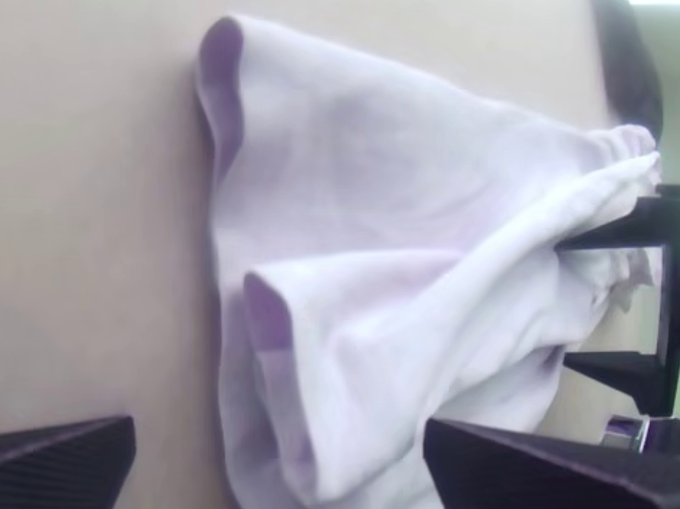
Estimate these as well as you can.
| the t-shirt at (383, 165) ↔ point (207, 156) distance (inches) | 2.1 |
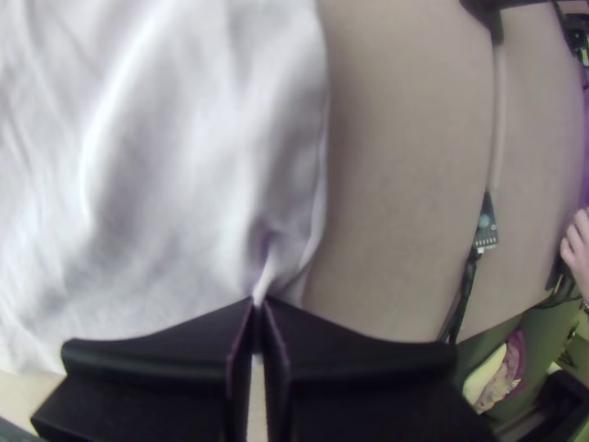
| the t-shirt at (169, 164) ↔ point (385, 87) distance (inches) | 3.1 |
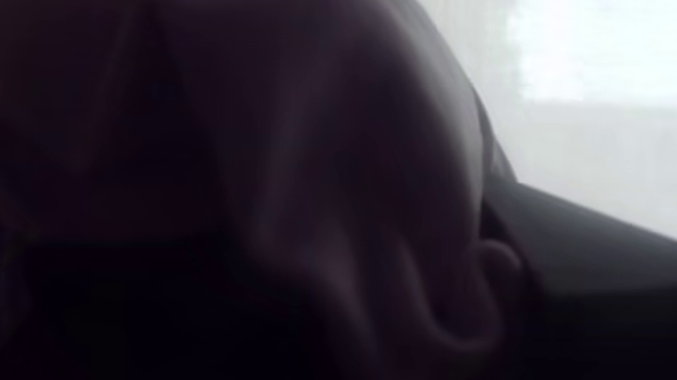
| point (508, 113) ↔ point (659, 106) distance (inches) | 4.8 |
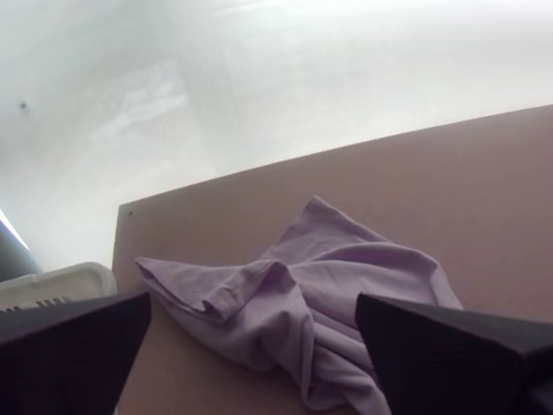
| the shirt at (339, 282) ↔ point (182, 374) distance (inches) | 7.6 |
